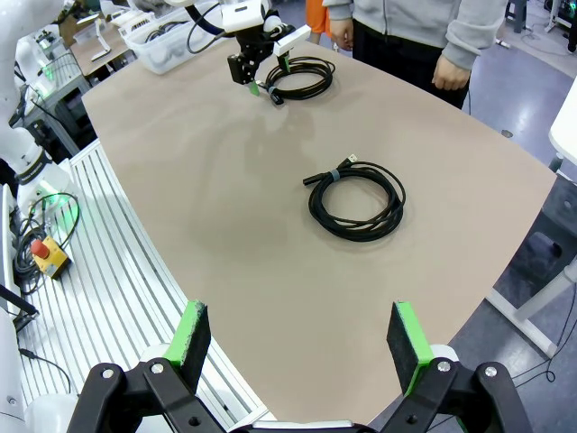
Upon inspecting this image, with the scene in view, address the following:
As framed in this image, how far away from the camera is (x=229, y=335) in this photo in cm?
39.5

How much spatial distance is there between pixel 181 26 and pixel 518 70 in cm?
271.3

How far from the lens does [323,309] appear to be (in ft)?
1.301

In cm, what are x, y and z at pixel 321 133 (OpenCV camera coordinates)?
(5.6, -16.2, 57.3)

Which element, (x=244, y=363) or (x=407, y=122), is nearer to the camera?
(x=244, y=363)

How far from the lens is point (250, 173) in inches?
21.44

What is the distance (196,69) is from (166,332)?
0.681 metres

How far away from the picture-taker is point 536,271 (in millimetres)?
1116

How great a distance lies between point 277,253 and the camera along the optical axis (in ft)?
1.481

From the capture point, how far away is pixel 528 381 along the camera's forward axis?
94.2 centimetres

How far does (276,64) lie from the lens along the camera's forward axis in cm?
74.5

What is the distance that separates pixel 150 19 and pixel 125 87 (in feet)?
0.848

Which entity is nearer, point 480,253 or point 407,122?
point 480,253

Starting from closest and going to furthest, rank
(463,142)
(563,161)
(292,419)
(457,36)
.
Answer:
1. (292,419)
2. (463,142)
3. (457,36)
4. (563,161)

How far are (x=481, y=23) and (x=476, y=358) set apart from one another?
3.743ft

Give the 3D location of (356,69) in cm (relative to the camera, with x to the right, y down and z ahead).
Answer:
(15.2, -35.6, 68.4)

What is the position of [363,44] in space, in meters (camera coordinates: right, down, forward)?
(0.219, -0.535, 0.858)

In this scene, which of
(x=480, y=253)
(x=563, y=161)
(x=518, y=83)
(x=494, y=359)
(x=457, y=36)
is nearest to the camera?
(x=480, y=253)

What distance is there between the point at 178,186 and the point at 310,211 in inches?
9.94

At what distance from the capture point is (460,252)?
0.406 meters

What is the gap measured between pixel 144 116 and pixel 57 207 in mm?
418

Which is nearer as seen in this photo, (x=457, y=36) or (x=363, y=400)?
(x=363, y=400)

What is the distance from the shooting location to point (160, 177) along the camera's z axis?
580 mm
